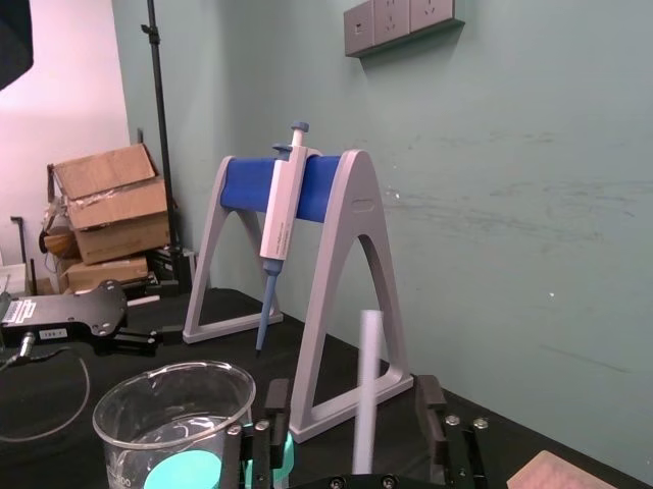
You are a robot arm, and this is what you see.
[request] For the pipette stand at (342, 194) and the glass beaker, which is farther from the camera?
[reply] the pipette stand
